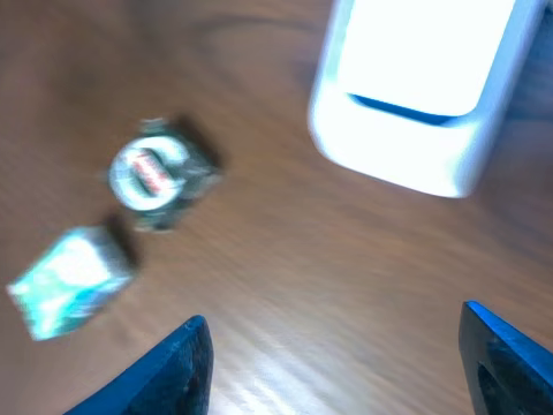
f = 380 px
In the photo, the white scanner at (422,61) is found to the right of the gripper.
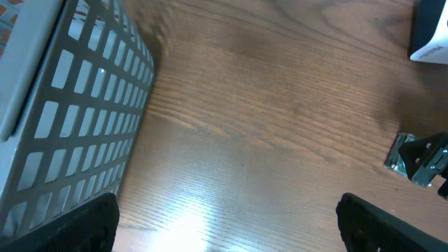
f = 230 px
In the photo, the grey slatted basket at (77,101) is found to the left of the gripper.
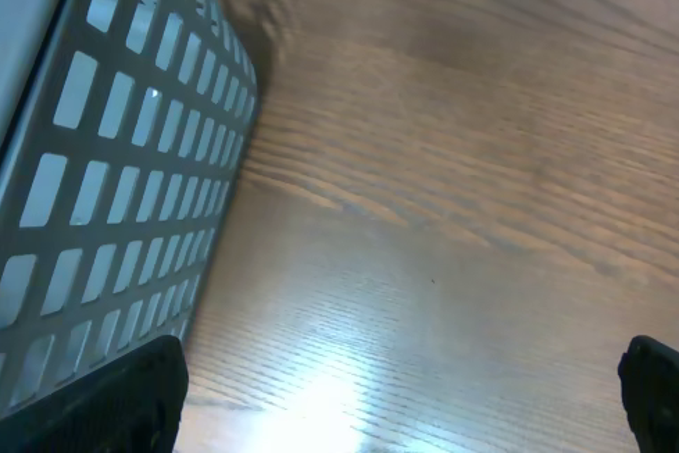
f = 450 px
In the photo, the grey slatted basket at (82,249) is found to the left of the gripper.
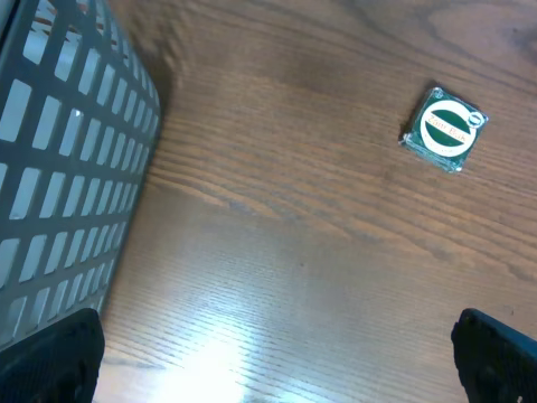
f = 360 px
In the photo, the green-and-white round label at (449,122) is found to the right of the gripper.
